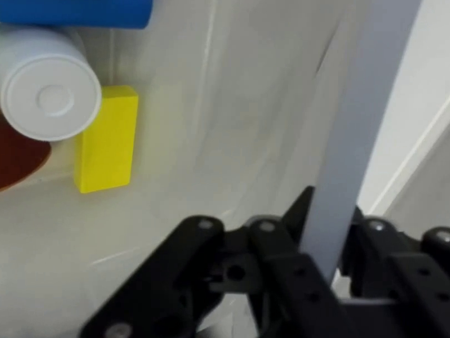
The camera is separated from the lid by 161 millimetres.
Measured across, the lid comes to 37 millimetres.
